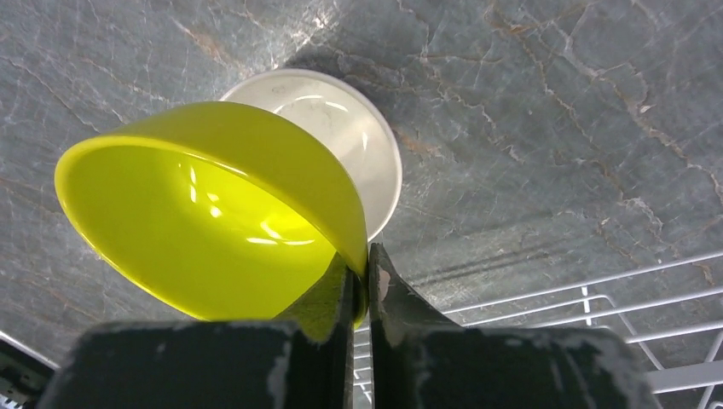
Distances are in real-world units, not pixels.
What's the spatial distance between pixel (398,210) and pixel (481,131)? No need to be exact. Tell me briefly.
Close to 3 in.
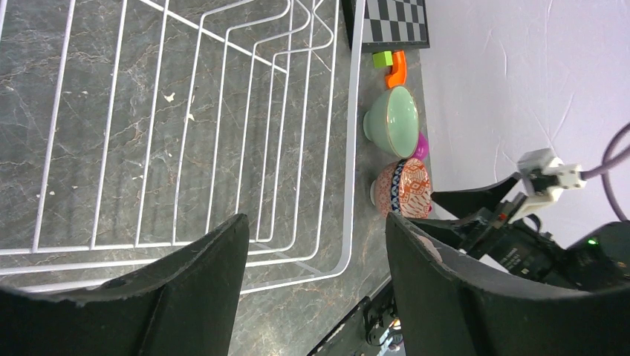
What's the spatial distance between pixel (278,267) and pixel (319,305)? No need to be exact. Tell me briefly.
Close to 4 in.
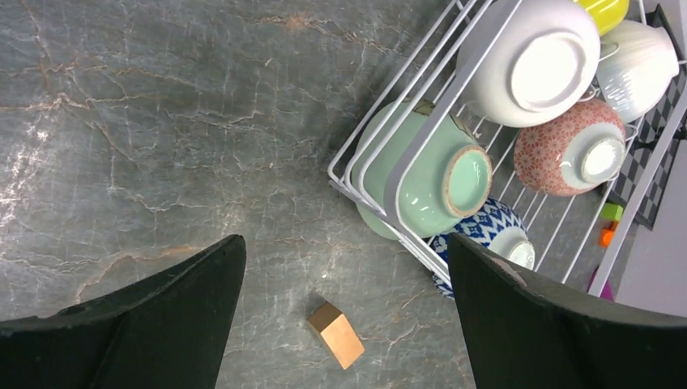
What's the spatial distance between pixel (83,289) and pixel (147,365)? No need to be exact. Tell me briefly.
Close to 7 in.
